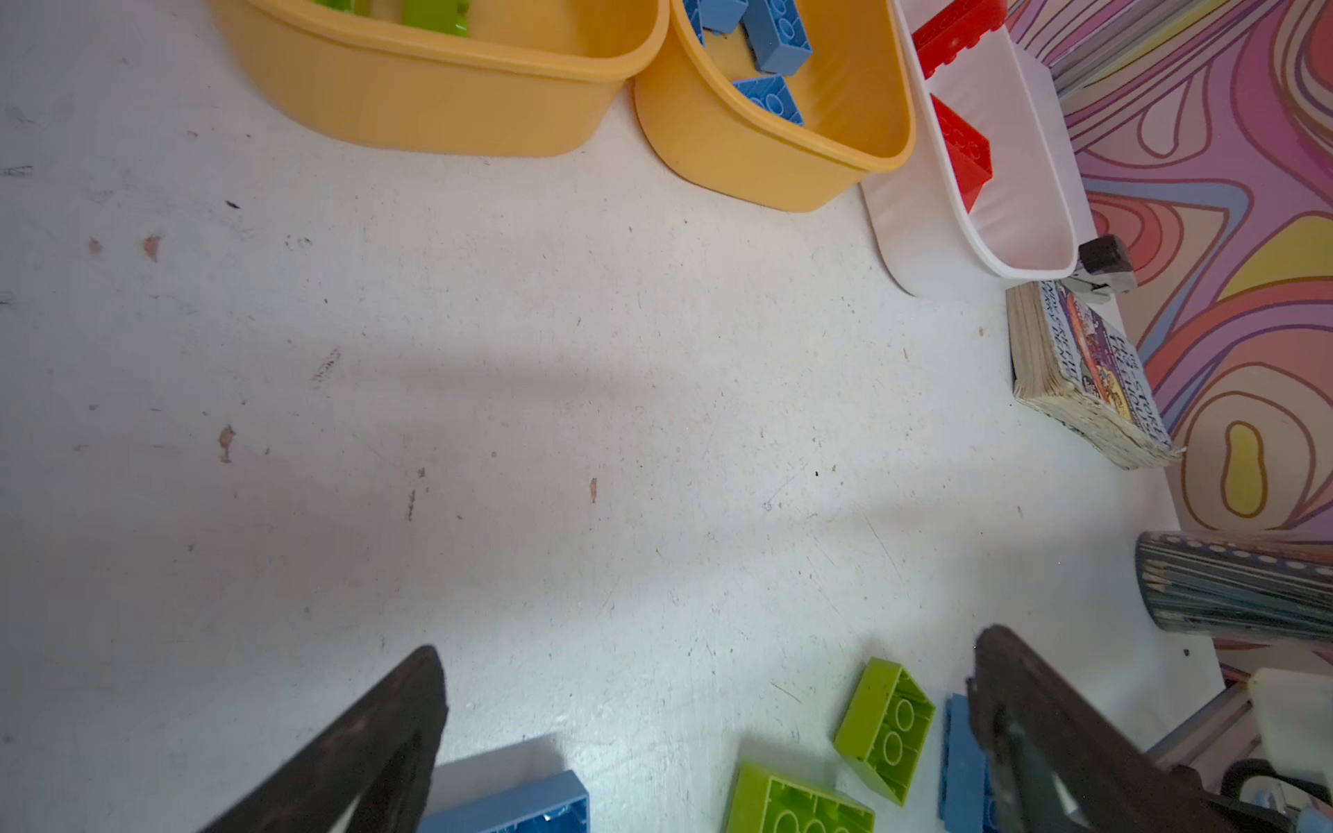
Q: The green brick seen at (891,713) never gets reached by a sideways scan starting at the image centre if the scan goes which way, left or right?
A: left
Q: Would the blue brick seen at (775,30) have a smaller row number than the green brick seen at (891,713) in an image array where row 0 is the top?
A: yes
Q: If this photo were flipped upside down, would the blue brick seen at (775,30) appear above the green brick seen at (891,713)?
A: no
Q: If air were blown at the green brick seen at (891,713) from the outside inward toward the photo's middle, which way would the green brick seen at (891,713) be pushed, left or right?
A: left
